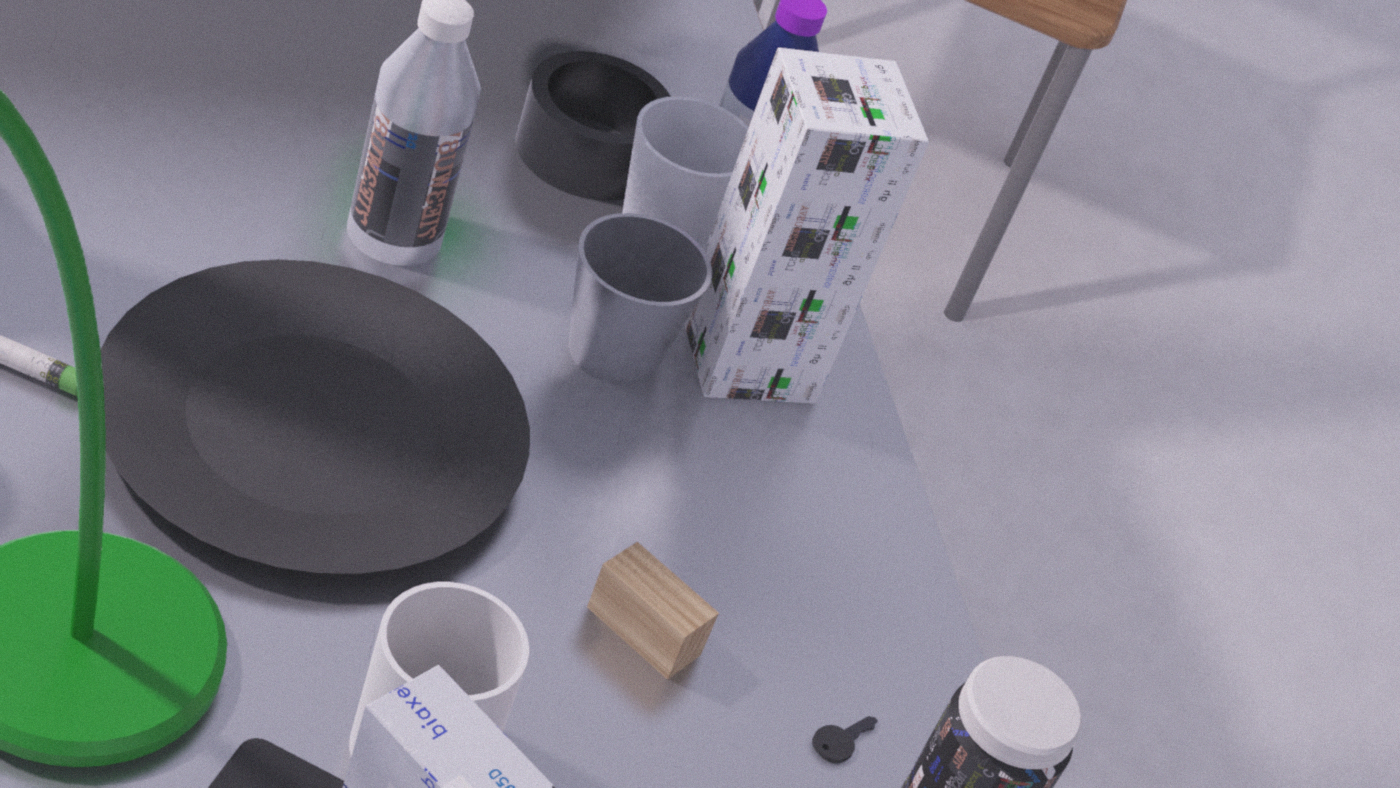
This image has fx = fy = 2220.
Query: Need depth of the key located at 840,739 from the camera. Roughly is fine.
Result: 4 feet
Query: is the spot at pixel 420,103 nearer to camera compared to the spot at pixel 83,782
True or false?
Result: false
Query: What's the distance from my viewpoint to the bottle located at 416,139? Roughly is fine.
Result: 4 feet
